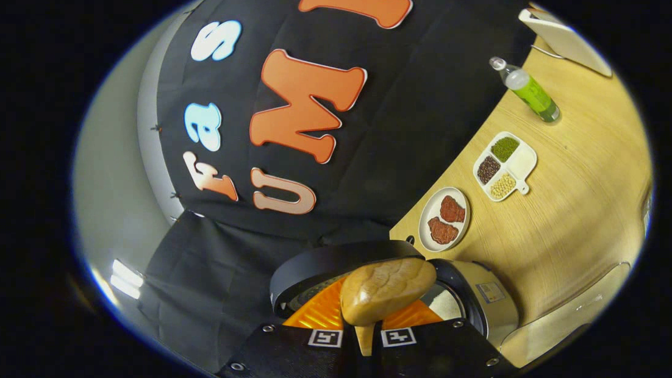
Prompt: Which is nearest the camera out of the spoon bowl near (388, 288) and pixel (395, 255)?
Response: The spoon bowl near (388, 288), it seems.

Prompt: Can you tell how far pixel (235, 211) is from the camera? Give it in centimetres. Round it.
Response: Roughly 102cm from the viewpoint.

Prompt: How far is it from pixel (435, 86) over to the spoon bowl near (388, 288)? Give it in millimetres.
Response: Around 586mm, point to point.

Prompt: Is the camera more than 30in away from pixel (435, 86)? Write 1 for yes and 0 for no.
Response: 0

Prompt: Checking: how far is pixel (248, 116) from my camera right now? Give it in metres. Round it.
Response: The depth is 0.61m.

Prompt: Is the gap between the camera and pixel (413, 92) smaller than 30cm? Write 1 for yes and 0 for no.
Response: 0

